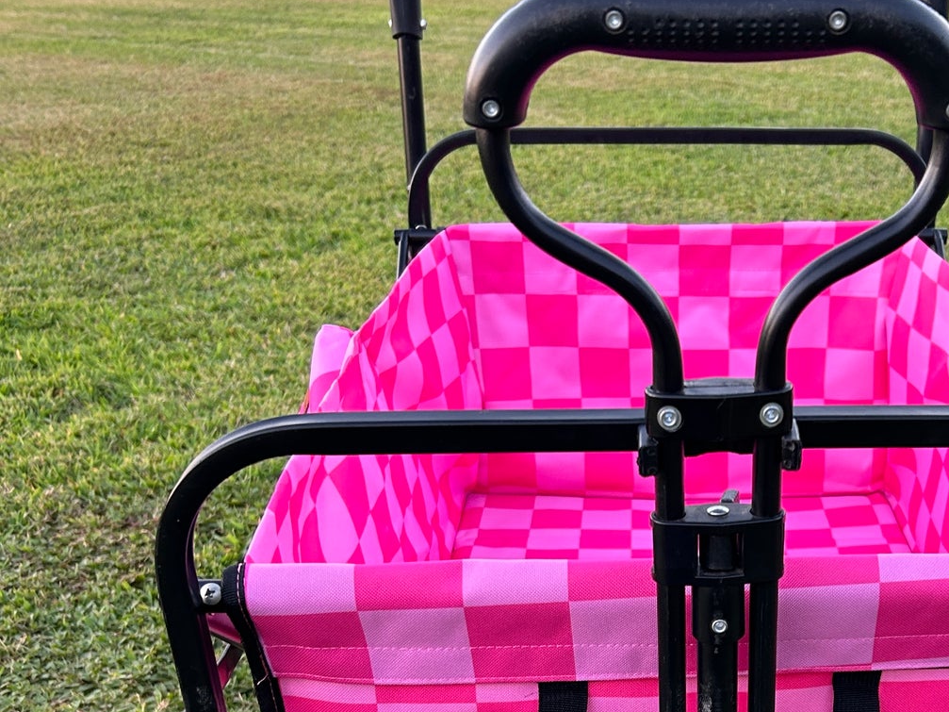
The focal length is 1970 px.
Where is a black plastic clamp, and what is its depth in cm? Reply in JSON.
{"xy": [718, 415], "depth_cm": 85.9}
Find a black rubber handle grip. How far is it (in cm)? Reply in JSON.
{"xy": [721, 35], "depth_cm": 80.1}
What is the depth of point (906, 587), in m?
0.97
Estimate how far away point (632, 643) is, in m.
0.99
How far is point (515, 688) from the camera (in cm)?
100.2
